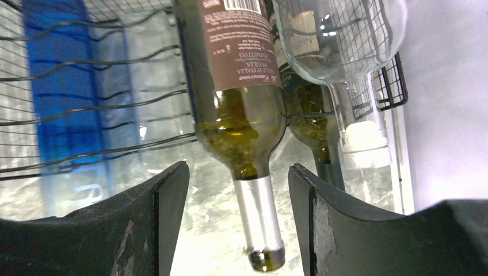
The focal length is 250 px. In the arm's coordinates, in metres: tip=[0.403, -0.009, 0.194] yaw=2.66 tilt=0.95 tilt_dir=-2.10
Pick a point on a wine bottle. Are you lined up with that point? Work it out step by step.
Wine bottle: pixel (232, 74)
Spot straight below the gripper: (238, 166)
Offset right in the picture ≈ -0.005 m
Offset up in the picture ≈ 0.061 m
Picture right, in the arm's axes = (cos(yaw), sin(yaw)) = (cos(2.66), sin(2.66)) = (-0.886, 0.463)
Picture up, in the arm's axes = (-sin(yaw), cos(yaw)) = (-0.463, -0.886)
Move = offset right × picture right + offset up × picture up = -0.005 × (-0.886, 0.463) + 0.061 × (-0.463, -0.886) = (-0.024, -0.056) m
Goal = tip + move = (0.403, -0.009) + (-0.024, -0.056) = (0.379, -0.065) m
Distance to move = √((-0.024)² + (-0.056)²) = 0.061 m
Lined up (within 0.02 m)? 0.061 ≥ 0.02, so no
